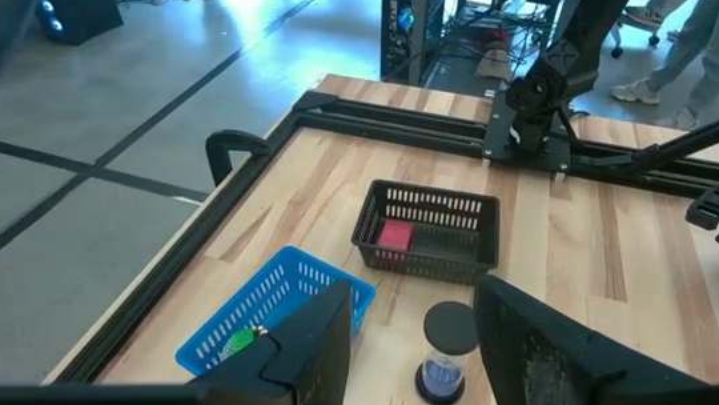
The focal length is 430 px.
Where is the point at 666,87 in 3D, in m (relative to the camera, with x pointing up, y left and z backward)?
(0.692, -1.840, -2.509)

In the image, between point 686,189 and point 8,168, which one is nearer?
point 686,189

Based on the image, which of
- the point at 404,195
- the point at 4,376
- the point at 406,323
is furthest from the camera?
the point at 4,376

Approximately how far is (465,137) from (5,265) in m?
1.752

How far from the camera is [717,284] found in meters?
0.469

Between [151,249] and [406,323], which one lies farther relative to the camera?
[151,249]

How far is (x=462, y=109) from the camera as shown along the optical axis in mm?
745

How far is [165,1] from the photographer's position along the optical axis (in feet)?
12.178

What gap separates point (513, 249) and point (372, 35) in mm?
2934

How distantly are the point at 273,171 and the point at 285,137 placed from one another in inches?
3.02

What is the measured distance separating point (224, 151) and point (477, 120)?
407mm

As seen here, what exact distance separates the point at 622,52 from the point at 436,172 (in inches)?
117.87

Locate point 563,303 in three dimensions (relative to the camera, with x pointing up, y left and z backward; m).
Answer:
(-0.110, -0.223, -0.456)

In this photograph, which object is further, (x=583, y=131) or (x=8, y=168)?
(x=8, y=168)

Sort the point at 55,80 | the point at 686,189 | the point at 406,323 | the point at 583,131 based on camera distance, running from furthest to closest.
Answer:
the point at 55,80, the point at 583,131, the point at 686,189, the point at 406,323

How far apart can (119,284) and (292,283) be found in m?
1.328

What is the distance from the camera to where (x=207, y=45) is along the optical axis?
3065 mm

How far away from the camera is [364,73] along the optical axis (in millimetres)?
2720

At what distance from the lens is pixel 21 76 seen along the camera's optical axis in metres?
2.733

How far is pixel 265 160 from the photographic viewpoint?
642 millimetres

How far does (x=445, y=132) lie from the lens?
703mm

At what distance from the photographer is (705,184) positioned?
57.3 cm

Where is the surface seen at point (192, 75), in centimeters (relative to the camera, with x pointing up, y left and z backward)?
(78.8, 103.5, -274.6)
